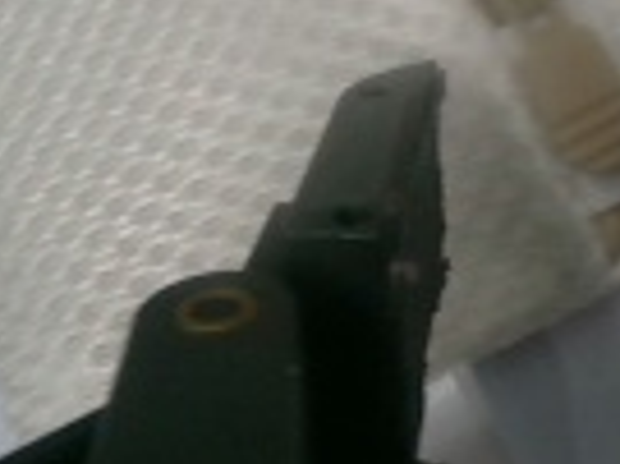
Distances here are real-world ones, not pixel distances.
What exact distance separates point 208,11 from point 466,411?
65mm

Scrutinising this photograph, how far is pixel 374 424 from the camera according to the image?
0.076 m

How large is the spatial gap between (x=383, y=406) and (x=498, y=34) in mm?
70

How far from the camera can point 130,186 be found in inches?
5.57

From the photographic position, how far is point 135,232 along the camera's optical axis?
0.141 meters

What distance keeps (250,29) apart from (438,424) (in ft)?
0.193

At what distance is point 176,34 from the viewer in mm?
142

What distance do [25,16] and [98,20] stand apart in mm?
11

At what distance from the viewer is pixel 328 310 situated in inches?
2.89

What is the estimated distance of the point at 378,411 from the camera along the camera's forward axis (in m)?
0.076

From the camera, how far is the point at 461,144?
129 millimetres

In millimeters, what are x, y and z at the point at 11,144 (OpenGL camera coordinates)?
(-40, 13, -148)

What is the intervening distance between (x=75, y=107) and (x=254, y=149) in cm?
2.7

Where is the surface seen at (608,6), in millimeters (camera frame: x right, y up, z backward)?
(39, 30, -126)

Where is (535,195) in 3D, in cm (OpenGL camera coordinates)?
(2.9, 0.5, -12.8)

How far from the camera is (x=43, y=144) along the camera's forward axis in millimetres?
146

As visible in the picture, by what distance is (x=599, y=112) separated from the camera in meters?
0.125
